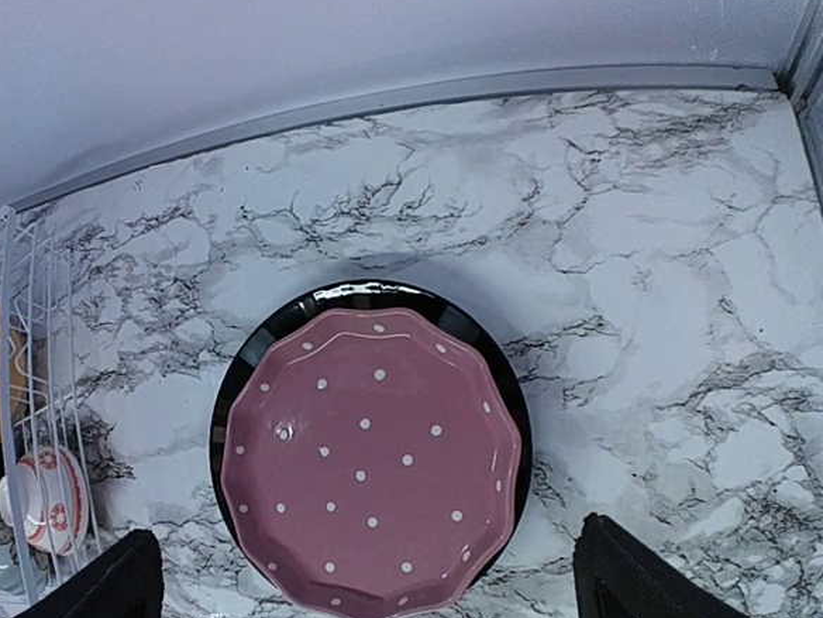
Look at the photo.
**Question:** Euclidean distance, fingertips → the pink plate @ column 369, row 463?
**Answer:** 0.197 m

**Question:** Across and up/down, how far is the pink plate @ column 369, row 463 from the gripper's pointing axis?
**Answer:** right by 0.004 m / down by 0.121 m

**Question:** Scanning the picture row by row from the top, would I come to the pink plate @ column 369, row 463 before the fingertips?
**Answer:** yes

